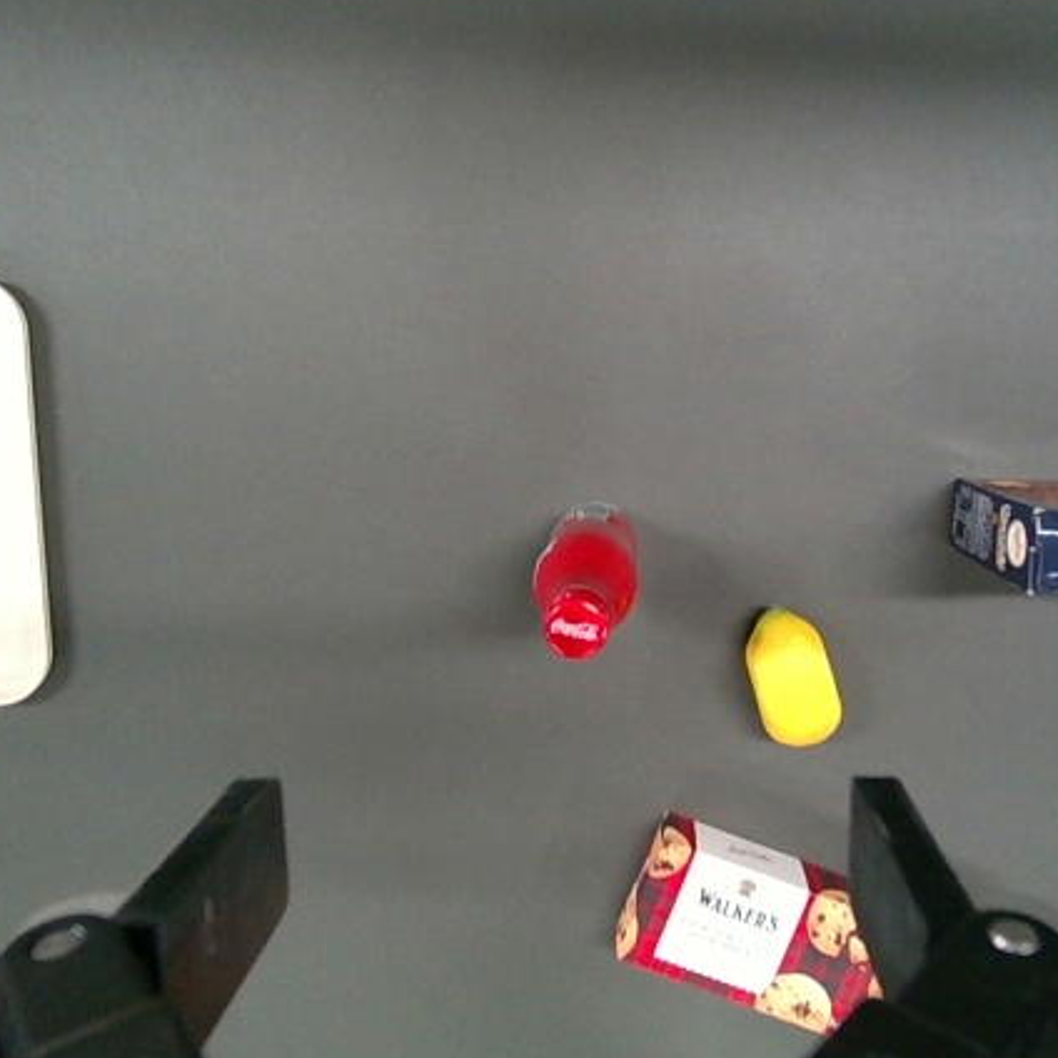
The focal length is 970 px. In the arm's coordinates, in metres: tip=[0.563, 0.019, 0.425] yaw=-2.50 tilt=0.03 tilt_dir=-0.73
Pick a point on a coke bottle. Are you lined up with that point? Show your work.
Coke bottle: at (587, 575)
Where the gripper would land: (611, 484)
Gap right in the image ≈ -0.009 m
Gap up in the image ≈ -0.025 m
Image right, in the arm's axes = (cos(yaw), sin(yaw)) = (cos(-2.50), sin(-2.50)) = (-0.801, -0.598)
Image up, in the arm's axes = (-sin(yaw), cos(yaw)) = (0.598, -0.801)
Move = gap right · image right + gap up · image up = -0.009 · (-0.801, -0.598) + (-0.025) · (0.598, -0.801) = (-0.008, 0.025) m
Goal = tip + move = (0.563, 0.019) + (-0.008, 0.025) = (0.555, 0.044) m
Length of the move = √((-0.008)² + 0.025²) = 0.026 m
Lined up (within 0.02 m)? 0.026 ≥ 0.02, so no
